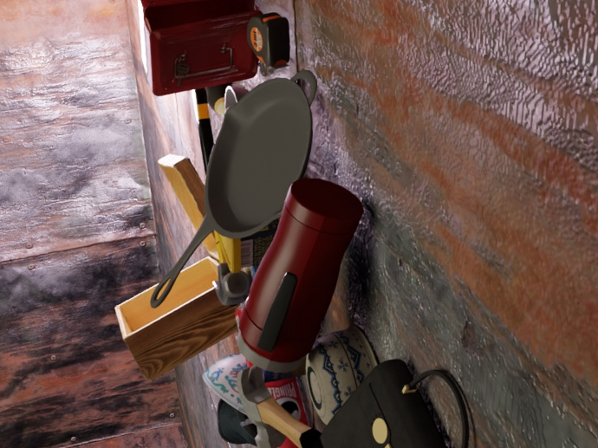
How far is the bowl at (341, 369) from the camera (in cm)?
86.5
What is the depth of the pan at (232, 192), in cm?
93.7
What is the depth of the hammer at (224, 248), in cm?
114.9
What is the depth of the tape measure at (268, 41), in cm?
94.6
